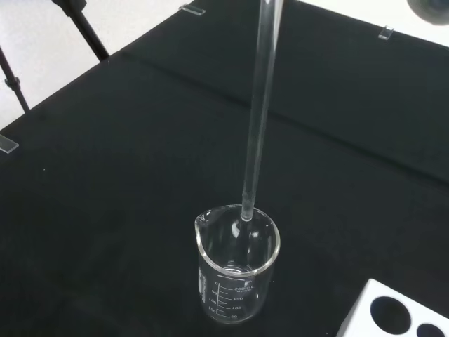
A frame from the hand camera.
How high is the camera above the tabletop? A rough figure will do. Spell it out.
fifteen inches
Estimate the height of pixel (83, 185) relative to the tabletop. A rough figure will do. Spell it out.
zero inches
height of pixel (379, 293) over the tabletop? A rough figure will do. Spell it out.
three inches
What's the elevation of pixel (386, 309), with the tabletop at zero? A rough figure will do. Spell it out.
three inches
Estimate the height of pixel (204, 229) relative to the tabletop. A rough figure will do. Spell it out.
three inches
